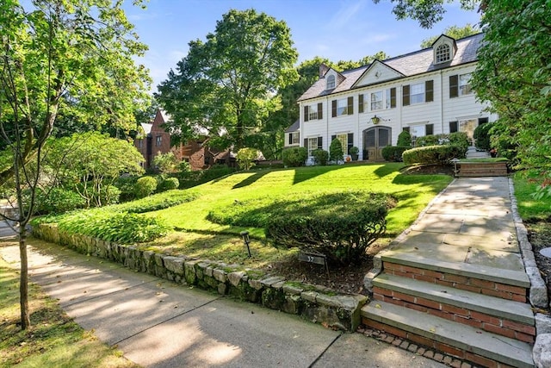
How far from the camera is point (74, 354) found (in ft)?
9.46

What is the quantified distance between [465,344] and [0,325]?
17.1 feet

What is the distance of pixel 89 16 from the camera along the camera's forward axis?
637 centimetres

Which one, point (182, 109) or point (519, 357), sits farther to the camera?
point (182, 109)

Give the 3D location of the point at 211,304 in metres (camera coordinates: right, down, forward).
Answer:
(-0.89, 1.66, 3.97)

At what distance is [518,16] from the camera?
2.67m

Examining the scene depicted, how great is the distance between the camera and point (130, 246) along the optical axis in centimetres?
613

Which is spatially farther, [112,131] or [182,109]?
[112,131]

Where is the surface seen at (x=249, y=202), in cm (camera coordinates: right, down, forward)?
(-87, 63, 956)

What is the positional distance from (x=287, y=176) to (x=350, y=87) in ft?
32.2

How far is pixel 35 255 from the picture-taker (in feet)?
25.0

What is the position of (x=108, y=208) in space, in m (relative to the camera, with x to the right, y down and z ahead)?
(-6.64, 0.96, 11.45)

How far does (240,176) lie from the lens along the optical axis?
18188 millimetres

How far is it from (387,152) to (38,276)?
16431 millimetres

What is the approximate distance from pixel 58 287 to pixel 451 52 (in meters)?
21.3

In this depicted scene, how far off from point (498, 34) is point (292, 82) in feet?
76.8

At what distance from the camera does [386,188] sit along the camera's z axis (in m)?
9.70

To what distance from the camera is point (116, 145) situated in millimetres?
11711

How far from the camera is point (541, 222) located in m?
5.16

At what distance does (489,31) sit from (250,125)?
71.0 ft

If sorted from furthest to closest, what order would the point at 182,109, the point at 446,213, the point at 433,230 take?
the point at 182,109, the point at 446,213, the point at 433,230

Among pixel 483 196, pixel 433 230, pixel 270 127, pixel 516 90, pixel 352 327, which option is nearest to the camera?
pixel 352 327

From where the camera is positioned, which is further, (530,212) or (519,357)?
(530,212)
